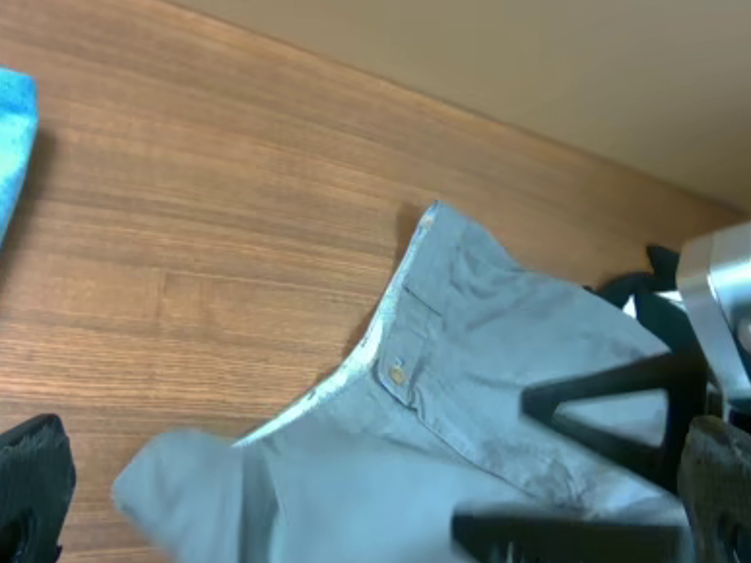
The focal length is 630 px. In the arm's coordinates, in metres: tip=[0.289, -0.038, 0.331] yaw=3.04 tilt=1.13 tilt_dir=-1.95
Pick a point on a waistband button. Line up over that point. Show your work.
Waistband button: pixel (396, 373)
Spot straight below the gripper: below the picture
Offset right in the picture ~ 0.213 m
Offset up in the picture ~ 0.166 m
Picture right, in the arm's axes = (cos(yaw), sin(yaw)) = (cos(3.04), sin(3.04)) = (-0.995, 0.101)
Picture up, in the arm's axes = (-sin(yaw), cos(yaw)) = (-0.101, -0.995)
Move = offset right * picture right + offset up * picture up = 0.213 * (-0.995, 0.101) + 0.166 * (-0.101, -0.995) = (-0.229, -0.144) m
Target = tip + move = (0.289, -0.038) + (-0.229, -0.144) = (0.060, -0.182) m
Distance to move = sqrt((-0.229)**2 + (-0.144)**2) = 0.271 m
Lined up before moving (within 0.02 m)? 0.271 >= 0.02, so no
